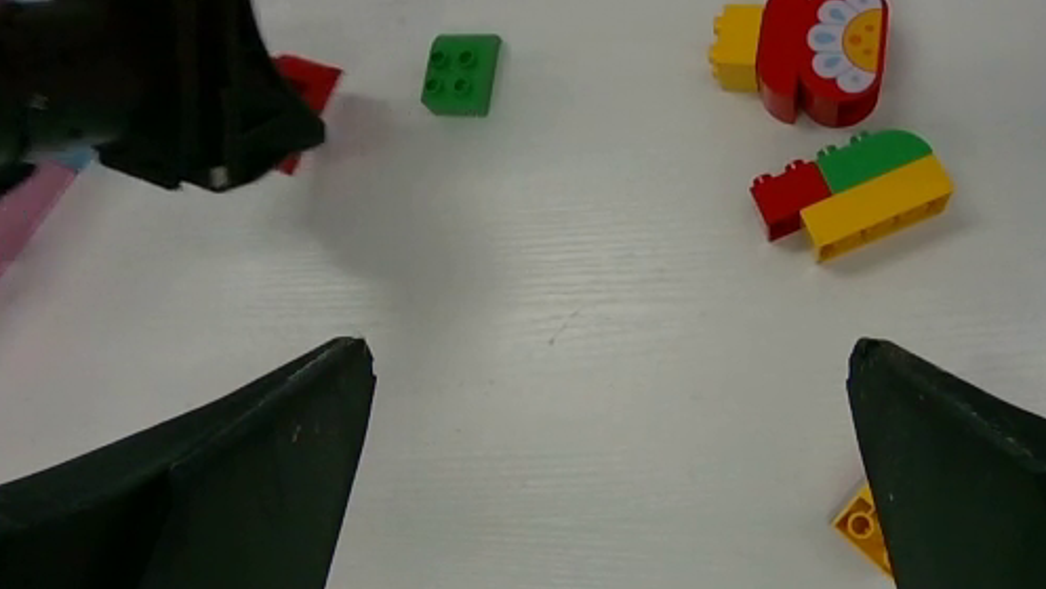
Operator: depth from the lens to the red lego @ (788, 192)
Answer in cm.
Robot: approx. 36.9 centimeters
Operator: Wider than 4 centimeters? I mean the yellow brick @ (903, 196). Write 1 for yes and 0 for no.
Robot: 0
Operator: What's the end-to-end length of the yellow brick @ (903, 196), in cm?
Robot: approx. 6.3 centimeters
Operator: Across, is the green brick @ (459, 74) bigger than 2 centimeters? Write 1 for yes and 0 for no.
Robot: 1
